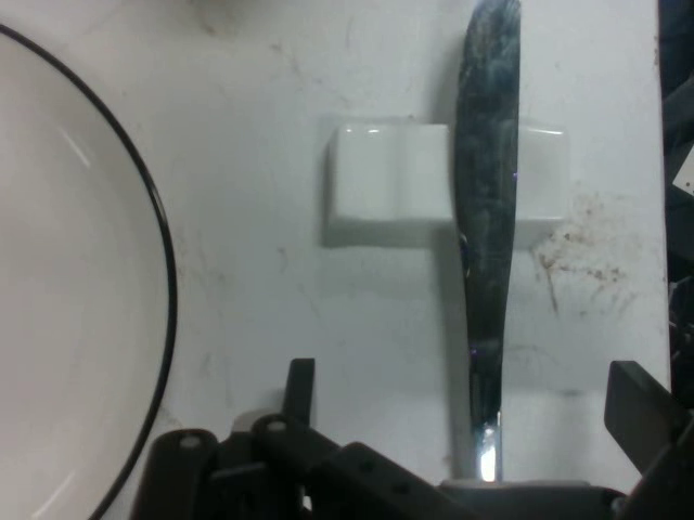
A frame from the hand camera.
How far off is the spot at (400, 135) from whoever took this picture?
Approximately 19.3 centimetres.

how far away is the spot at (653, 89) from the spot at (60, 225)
Approximately 19.0 centimetres.

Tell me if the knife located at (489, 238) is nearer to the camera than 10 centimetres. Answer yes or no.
No.

